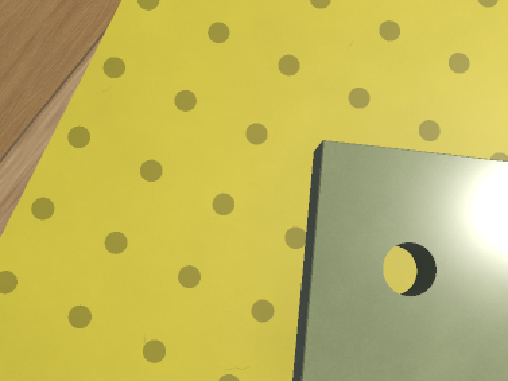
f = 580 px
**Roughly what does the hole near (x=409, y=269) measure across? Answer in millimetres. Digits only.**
20

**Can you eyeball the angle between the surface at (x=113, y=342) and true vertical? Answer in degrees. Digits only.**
90

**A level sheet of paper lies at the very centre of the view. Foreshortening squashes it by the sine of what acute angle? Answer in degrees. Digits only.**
80

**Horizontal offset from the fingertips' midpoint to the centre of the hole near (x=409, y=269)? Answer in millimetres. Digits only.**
80

